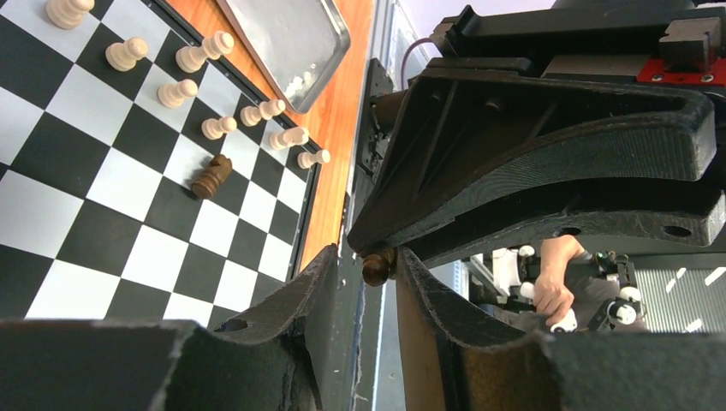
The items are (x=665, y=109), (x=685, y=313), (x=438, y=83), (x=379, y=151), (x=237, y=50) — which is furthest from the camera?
(x=685, y=313)

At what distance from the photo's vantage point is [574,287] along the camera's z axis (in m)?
0.955

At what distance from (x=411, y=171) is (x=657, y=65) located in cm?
8.5

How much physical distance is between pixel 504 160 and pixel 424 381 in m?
0.071

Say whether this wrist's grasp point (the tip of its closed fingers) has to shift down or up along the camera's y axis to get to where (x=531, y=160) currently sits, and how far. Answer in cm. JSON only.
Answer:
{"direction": "up", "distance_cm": 3.2}

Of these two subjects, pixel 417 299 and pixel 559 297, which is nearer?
pixel 417 299

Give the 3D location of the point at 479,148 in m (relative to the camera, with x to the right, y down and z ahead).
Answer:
(0.040, -0.022, 0.134)

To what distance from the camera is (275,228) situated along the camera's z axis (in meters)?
0.346

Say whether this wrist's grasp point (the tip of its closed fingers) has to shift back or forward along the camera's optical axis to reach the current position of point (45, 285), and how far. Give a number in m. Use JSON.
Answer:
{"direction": "forward", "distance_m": 0.043}

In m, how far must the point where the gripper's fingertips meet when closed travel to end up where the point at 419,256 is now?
0.026

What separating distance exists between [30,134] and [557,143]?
250mm

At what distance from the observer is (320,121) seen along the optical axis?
46.4 cm

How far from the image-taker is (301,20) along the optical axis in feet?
1.447

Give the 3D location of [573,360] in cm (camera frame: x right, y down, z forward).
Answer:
(1.8, 1.3, 3.3)

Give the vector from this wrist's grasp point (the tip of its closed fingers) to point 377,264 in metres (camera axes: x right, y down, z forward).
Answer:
(0.005, 0.004, -0.004)

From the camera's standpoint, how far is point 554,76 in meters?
0.115

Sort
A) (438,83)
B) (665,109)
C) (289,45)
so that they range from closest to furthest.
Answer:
(665,109) < (438,83) < (289,45)

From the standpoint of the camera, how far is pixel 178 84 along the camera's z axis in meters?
0.251

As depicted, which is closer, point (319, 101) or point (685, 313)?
point (319, 101)

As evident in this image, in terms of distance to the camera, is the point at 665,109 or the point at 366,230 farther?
the point at 366,230

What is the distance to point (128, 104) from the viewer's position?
239 millimetres

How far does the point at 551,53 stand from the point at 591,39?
0.52 inches

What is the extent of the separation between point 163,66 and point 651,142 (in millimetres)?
290

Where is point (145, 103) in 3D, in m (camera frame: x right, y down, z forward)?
(-0.152, -0.072, 0.249)

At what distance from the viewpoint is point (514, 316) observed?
1.109 m

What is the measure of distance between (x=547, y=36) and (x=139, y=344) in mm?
130

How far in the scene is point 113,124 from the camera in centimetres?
23.0
